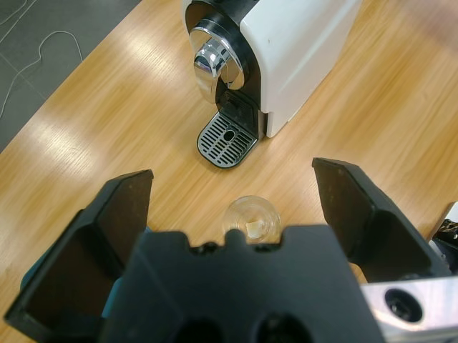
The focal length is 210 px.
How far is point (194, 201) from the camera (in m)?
0.356
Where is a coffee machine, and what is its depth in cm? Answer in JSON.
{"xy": [265, 53], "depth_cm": 16.8}
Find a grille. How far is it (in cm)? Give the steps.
Location: (225, 143)
Edge pixels: (204, 128), (243, 157)
Size in the image = sqrt((243 - 204)^2 + (157 - 128)^2) = 49 px
Actual size: about 8.1 cm
Depth = focal length * actual size / size in the image = 210 * 8.1 / 49 = 34.7 cm
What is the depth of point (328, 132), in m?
0.352
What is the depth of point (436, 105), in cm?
33.9
